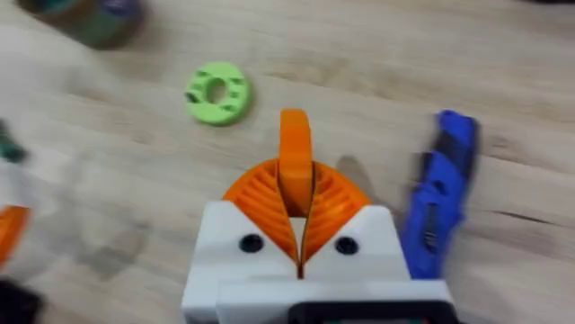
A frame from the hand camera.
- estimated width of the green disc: 8.9 centimeters
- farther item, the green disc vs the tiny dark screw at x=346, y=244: the green disc
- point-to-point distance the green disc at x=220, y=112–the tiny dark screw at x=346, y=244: 33.7 centimeters
